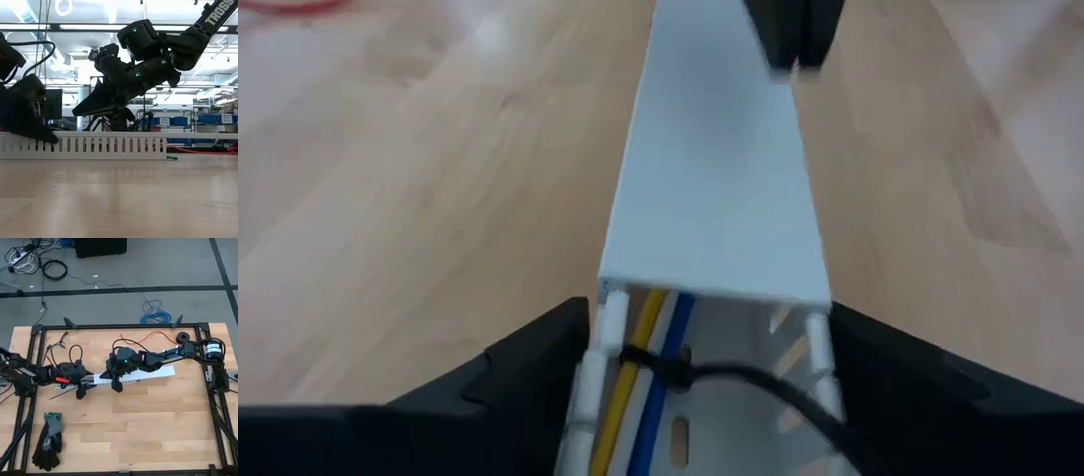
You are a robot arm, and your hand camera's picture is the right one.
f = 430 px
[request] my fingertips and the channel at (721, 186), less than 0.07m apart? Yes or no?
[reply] Yes
